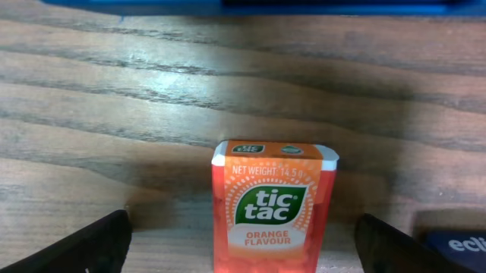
The blue pack at 458,244 sits 8.9 cm from the camera.
From the fingertips, the distance to the orange box at 274,205 comes to 2.5 cm.
Aiming the tool tip at the blue pack at 458,244 without moving forward requires 8.1 cm to the right and 0.0 cm down.
